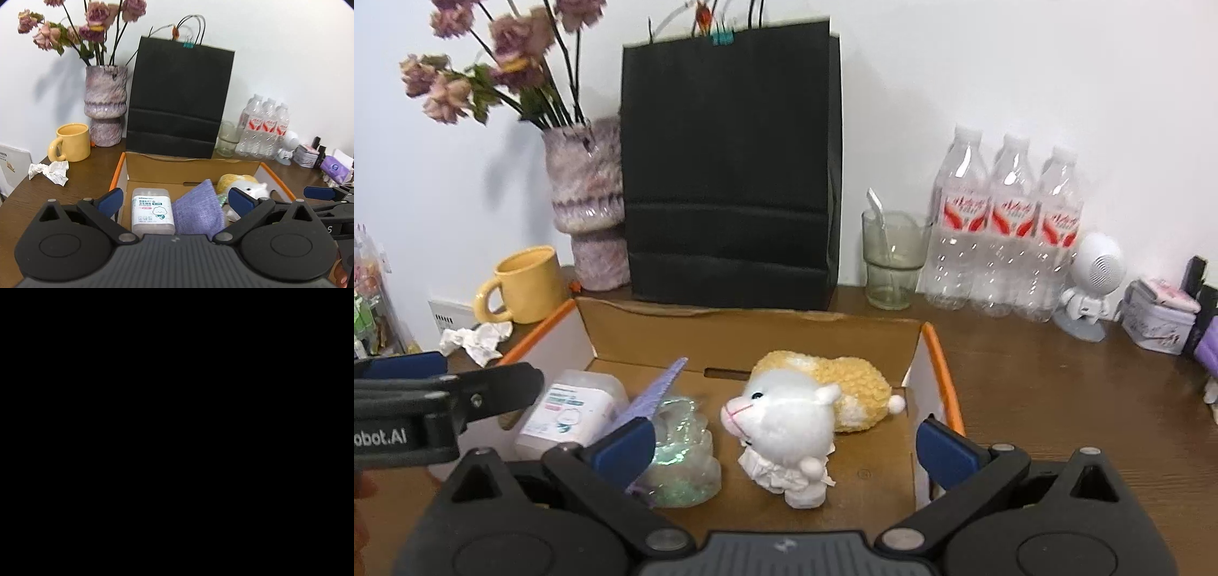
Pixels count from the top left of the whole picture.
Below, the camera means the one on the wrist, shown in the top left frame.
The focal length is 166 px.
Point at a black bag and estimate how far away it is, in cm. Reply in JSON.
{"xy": [180, 99], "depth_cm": 42.5}
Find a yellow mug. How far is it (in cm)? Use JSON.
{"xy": [72, 143], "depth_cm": 35.5}
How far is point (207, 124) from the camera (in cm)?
44.8
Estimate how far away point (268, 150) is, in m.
0.576
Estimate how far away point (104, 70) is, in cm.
36.2
